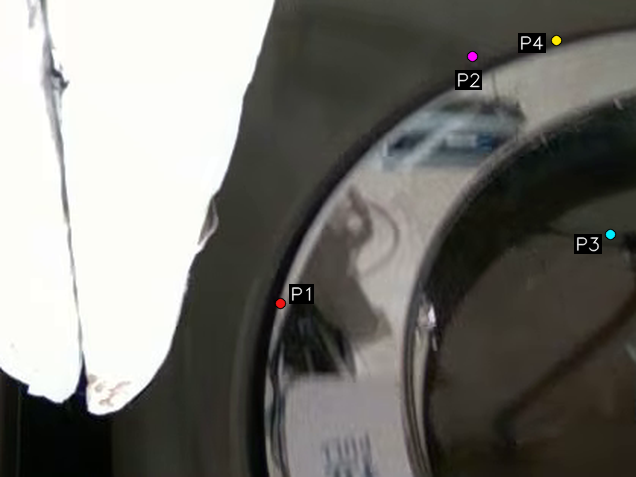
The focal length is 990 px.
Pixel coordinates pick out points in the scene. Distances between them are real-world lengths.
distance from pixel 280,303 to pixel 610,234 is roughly 19.2 cm
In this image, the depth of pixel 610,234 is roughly 58.6 cm.
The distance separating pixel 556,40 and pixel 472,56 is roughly 5.6 cm.
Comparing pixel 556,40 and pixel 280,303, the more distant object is pixel 556,40.
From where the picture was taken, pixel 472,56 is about 65.8 cm away.
